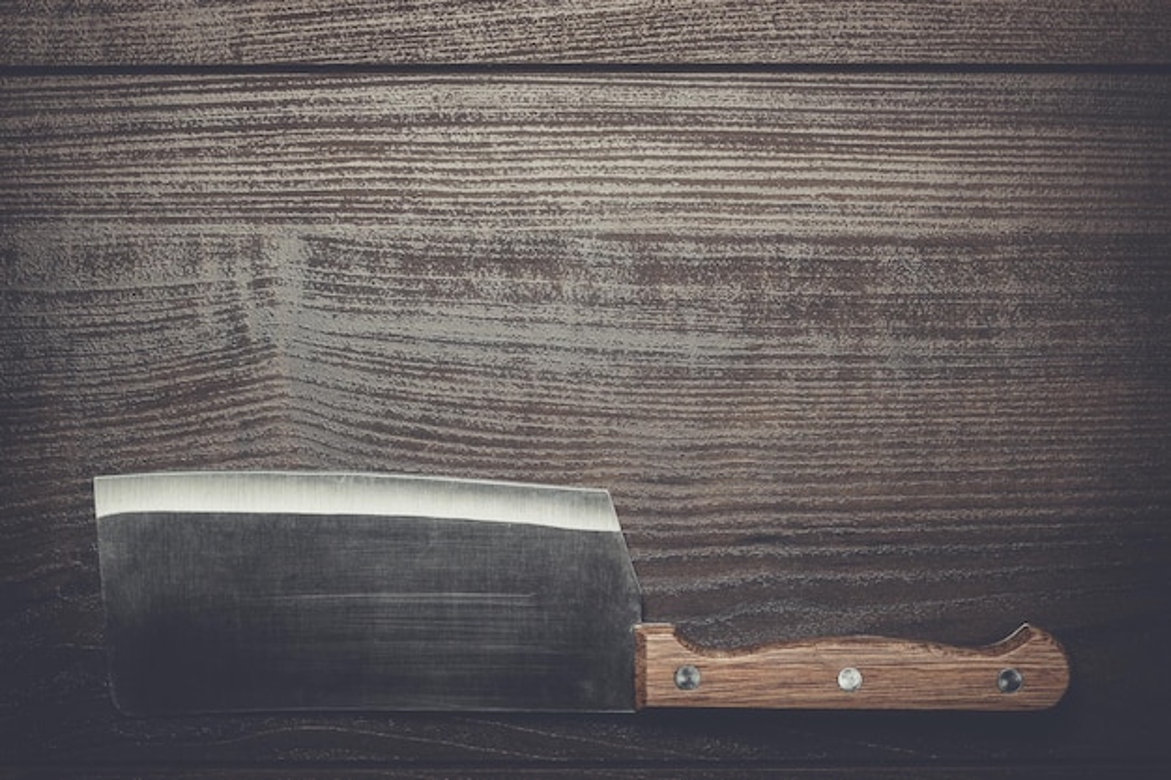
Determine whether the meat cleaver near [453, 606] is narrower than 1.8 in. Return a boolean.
False
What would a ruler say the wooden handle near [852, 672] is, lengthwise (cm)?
Approximately 12.9 cm
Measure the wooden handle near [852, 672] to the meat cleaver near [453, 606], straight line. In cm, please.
Approximately 12.1 cm
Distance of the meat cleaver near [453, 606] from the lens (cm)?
Approximately 51.2 cm
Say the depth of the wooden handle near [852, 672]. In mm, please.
Approximately 509 mm
